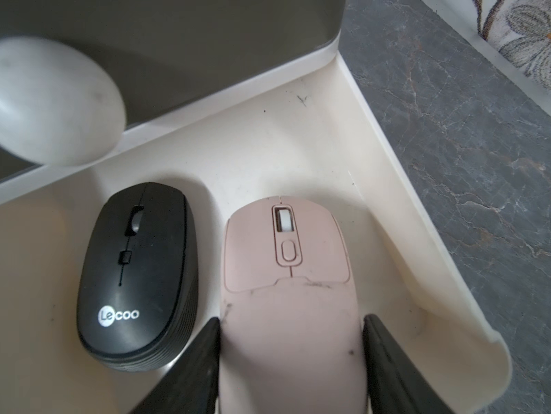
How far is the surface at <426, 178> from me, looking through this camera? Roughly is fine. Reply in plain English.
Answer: In camera coordinates, the surface at <426, 178> has a depth of 23cm.
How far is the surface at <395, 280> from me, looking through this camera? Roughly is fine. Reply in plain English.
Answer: In camera coordinates, the surface at <395, 280> has a depth of 14cm.
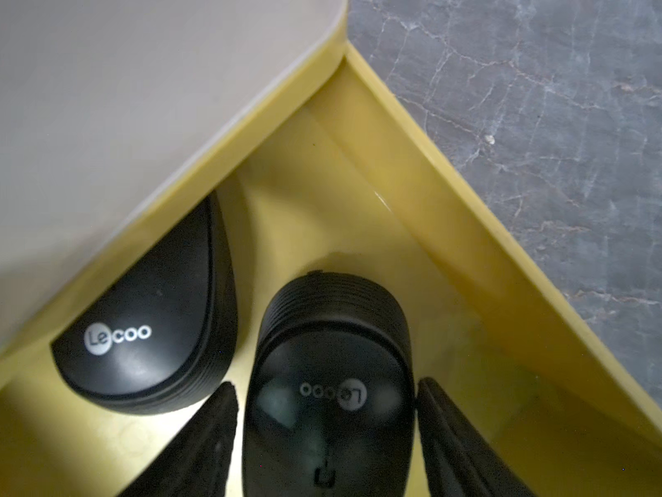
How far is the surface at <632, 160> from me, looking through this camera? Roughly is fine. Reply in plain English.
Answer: In camera coordinates, the surface at <632, 160> has a depth of 13cm.
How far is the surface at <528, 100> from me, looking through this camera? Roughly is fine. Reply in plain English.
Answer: In camera coordinates, the surface at <528, 100> has a depth of 13cm.
